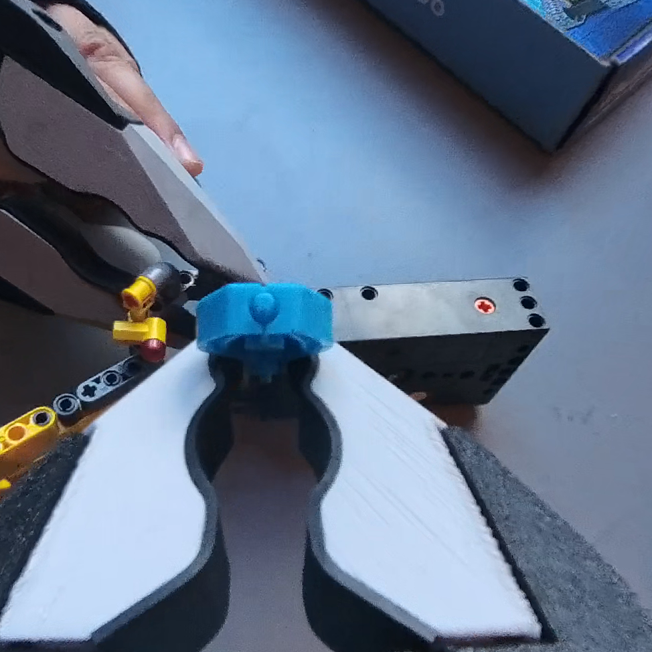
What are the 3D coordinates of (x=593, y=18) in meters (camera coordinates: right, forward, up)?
(0.134, 0.318, 0.154)

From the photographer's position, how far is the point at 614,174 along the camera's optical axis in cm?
29.5

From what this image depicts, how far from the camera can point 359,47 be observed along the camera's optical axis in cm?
31.6

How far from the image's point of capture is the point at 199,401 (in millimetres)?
99

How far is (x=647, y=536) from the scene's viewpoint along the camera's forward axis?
0.759ft

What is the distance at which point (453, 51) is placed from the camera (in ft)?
0.978

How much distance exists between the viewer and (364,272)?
0.879 feet

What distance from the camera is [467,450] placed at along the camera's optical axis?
93 millimetres

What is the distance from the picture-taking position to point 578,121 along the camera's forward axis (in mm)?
270

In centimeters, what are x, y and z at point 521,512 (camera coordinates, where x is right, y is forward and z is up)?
(2.8, 8.1, -2.9)

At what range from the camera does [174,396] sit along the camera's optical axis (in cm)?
10.0
